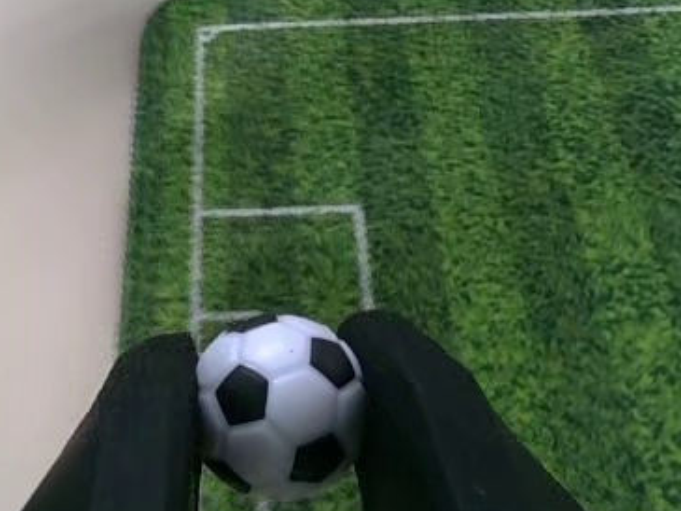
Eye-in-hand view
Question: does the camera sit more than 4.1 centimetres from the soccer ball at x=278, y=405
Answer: yes

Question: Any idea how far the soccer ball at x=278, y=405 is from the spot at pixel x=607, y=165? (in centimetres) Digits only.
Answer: 9.9

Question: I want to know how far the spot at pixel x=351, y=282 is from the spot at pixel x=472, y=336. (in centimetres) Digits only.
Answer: 2.3

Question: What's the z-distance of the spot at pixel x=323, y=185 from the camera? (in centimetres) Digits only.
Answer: 14.7

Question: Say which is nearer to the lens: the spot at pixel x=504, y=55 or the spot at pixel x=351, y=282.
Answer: spot at pixel x=351, y=282

